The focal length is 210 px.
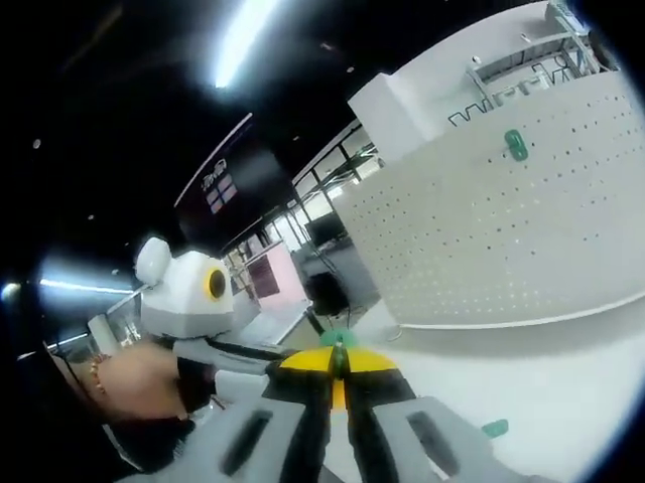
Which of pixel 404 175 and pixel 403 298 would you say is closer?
pixel 404 175

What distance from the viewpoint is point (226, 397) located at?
91 millimetres

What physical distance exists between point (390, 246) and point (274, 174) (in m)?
0.389

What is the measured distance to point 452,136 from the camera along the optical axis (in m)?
0.249

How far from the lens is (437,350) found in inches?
14.48

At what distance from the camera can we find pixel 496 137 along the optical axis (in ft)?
0.662

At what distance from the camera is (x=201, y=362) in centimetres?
9.5

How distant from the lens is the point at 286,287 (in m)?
0.765

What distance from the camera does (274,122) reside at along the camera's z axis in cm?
265.0

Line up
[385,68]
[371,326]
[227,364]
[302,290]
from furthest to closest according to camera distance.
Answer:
[385,68]
[302,290]
[371,326]
[227,364]

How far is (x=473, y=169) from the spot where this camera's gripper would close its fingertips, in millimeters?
282

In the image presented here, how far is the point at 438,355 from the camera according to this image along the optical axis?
1.161 feet

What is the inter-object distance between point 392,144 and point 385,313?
2553 mm

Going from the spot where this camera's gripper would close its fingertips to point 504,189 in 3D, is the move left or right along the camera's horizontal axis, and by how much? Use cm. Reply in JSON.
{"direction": "right", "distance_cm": 23.0}

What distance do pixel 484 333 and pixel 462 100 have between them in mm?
2752

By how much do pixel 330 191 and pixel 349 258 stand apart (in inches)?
108.05

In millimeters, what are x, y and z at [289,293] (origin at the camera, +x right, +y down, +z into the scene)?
(-170, 171, 761)

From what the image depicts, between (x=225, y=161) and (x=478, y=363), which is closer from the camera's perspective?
(x=478, y=363)

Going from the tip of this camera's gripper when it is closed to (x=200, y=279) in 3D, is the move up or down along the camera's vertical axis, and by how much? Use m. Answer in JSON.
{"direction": "up", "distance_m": 0.032}

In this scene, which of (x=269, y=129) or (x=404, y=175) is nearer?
(x=404, y=175)

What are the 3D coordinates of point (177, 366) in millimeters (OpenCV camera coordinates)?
(-102, 78, 93)

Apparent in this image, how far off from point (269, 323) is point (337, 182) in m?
4.248

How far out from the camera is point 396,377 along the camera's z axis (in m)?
0.069

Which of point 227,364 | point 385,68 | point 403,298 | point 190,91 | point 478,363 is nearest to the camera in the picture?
point 227,364

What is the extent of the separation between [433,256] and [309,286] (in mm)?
2486

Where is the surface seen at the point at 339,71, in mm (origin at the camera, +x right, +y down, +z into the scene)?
(40, -2225, 2031)

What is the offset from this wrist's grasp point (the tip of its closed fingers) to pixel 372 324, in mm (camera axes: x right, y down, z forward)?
(99, 180, 484)
